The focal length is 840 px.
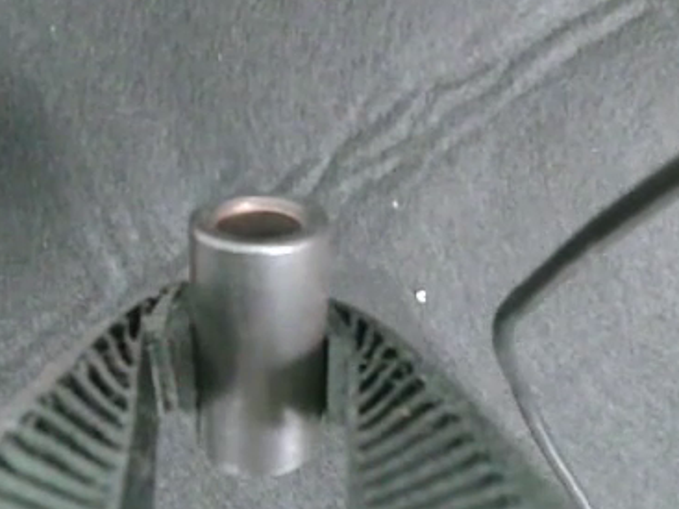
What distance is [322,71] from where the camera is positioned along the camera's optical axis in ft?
0.716

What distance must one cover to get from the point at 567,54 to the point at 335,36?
0.059m

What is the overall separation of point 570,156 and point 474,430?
140mm

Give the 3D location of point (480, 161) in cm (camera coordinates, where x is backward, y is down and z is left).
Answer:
(-22.3, -2.4, -3.7)

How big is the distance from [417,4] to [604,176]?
0.217ft

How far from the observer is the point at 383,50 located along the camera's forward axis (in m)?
0.217

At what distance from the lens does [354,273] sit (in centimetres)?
23.0

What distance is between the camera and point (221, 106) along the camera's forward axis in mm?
221

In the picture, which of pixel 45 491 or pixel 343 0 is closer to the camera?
pixel 45 491

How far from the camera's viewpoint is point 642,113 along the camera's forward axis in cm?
22.2

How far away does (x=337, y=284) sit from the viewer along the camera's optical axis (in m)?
0.230

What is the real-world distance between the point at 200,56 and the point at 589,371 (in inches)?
5.29

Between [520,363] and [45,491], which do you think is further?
[520,363]

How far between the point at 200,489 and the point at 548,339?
10.5cm

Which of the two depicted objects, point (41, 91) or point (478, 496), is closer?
point (478, 496)

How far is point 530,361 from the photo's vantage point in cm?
23.6

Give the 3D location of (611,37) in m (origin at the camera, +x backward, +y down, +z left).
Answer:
(-0.218, -0.055, -0.069)

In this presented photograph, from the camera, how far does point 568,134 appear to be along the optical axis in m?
0.222

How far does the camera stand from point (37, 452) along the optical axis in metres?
0.091

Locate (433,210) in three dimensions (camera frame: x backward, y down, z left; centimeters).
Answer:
(-22.6, -1.2, -2.5)

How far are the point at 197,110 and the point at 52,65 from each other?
1.64 inches
